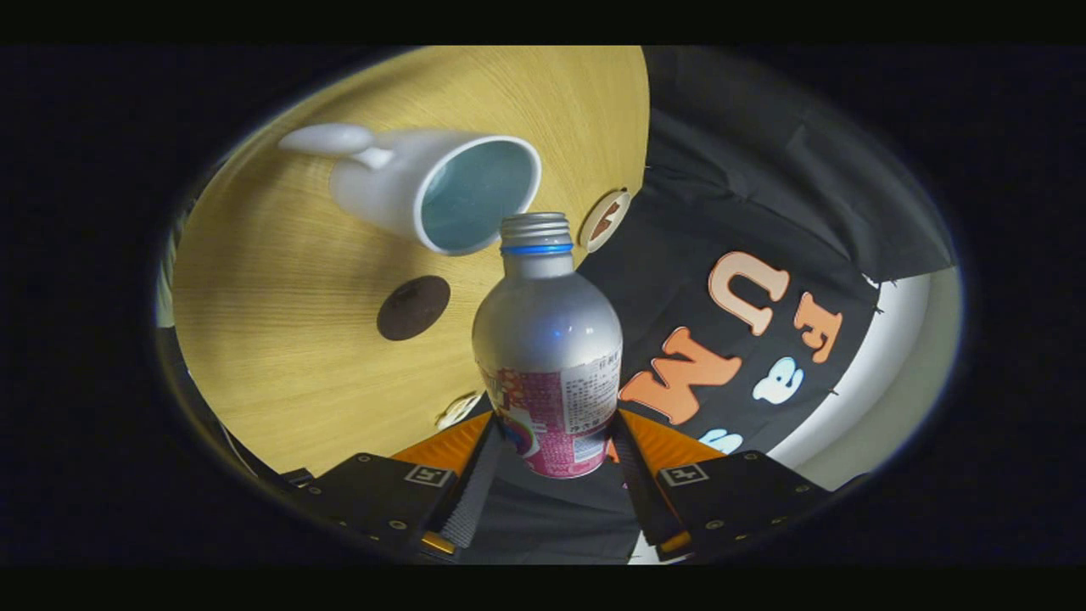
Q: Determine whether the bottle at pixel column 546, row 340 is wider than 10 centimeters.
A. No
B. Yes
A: A. No
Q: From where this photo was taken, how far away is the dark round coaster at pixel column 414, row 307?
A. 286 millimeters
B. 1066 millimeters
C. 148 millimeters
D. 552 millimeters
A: A. 286 millimeters
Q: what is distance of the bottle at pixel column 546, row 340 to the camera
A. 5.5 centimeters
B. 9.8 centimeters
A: B. 9.8 centimeters
